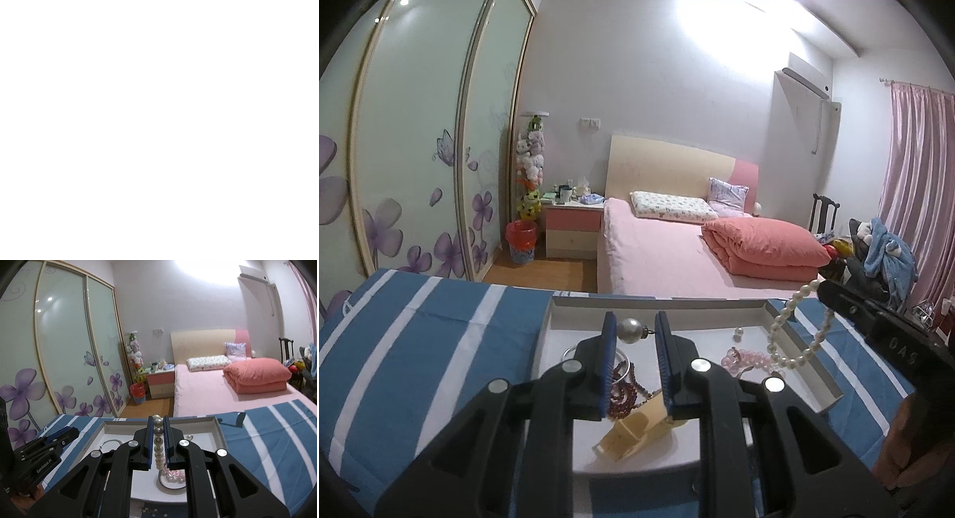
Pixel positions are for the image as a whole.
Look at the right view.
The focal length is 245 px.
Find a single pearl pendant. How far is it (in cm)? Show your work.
Pixel: (629, 329)
Edges: (626, 344), (639, 322)
Size in pixels = sqrt((639 - 626)^2 + (344 - 322)^2) = 26 px
True size ≈ 1.3 cm
Distance from the camera = focal length * true size / size in pixels = 245 * 1.3 / 26 = 12.2 cm
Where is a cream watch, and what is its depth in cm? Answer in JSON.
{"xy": [632, 430], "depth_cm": 13.8}
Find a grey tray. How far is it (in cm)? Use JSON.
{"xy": [820, 372], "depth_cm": 21.8}
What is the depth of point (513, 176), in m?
1.799
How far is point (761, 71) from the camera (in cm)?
170.3
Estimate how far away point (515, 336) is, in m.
0.256
